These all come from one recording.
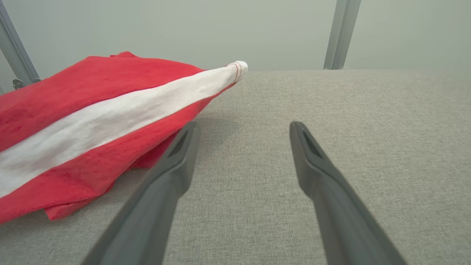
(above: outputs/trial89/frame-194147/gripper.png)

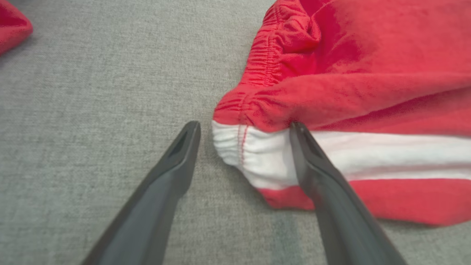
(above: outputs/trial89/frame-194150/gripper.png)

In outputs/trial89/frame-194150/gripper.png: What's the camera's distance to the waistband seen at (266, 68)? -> approximately 5.3 inches
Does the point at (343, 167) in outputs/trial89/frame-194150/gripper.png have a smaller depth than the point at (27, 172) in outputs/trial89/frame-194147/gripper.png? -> yep
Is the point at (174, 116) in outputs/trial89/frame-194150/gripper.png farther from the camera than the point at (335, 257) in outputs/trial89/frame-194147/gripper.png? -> yep
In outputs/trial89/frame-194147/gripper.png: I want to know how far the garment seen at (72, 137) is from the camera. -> approximately 6.8 inches
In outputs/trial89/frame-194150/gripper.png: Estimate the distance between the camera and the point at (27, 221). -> approximately 3.2 inches
